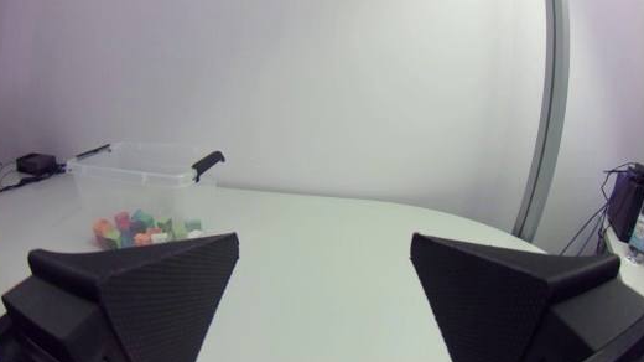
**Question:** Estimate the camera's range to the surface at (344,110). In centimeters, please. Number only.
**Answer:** 75.0

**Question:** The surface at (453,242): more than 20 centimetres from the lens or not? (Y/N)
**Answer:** N

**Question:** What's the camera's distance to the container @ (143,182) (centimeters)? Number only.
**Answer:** 34.7

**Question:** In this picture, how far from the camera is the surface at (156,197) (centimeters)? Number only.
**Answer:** 36.8

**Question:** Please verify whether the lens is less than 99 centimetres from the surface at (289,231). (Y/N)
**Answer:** Y

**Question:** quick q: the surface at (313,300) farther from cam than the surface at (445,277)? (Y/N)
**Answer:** Y

